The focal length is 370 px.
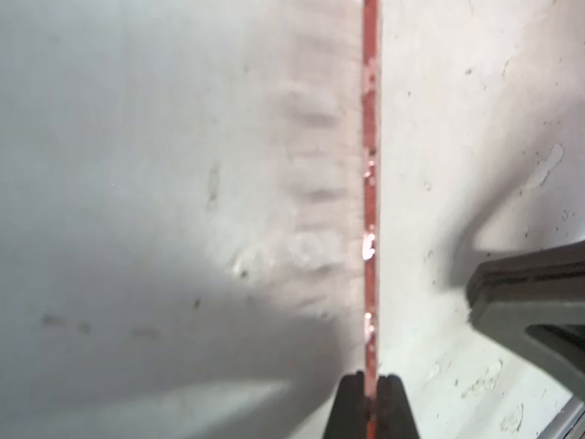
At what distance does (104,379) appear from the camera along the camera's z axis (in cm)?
7.4

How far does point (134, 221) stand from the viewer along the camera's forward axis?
6.8 centimetres

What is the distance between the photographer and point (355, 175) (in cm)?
8.8

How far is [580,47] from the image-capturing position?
0.126m

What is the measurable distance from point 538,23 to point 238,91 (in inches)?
4.21

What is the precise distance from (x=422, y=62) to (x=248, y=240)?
0.058 m

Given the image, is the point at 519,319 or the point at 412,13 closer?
the point at 412,13

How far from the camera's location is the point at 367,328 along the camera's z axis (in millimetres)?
105

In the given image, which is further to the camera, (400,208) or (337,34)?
(400,208)

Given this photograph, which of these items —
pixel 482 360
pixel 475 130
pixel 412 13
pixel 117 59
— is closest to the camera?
pixel 117 59

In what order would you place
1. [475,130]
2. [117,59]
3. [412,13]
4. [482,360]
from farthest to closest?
[482,360] > [475,130] > [412,13] > [117,59]

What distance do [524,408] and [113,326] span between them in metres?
0.214

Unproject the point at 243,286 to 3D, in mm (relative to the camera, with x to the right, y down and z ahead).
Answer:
(-9, 13, 82)

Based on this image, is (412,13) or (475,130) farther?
(475,130)

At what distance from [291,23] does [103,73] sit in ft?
0.103

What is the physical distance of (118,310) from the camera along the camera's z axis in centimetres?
7.1

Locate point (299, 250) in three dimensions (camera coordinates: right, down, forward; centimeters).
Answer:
(0.3, 0.6, 8.6)

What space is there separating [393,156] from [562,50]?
0.307 ft

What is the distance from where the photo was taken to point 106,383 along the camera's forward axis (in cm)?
7.4

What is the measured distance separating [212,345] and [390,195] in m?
0.052

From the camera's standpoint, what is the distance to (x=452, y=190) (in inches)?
4.22

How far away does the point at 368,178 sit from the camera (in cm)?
9.0

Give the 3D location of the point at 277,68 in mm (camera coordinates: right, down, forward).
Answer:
(-2, -27, 70)
